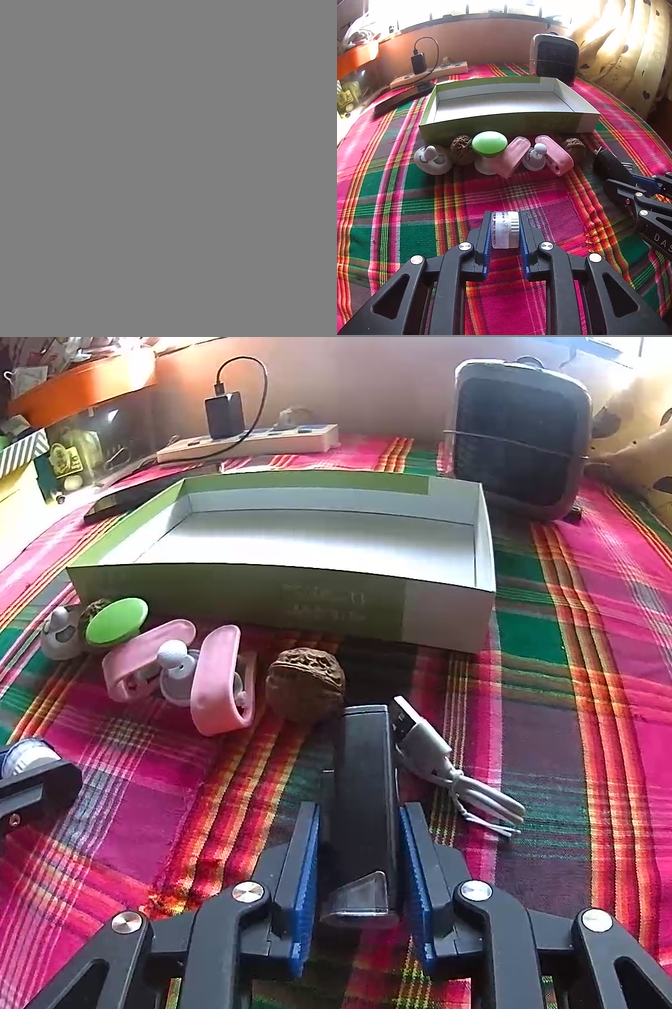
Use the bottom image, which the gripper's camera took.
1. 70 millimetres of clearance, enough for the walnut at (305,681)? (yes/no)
yes
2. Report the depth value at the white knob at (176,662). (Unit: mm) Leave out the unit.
141
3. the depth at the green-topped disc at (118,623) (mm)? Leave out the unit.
157
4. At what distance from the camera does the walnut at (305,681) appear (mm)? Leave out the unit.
143
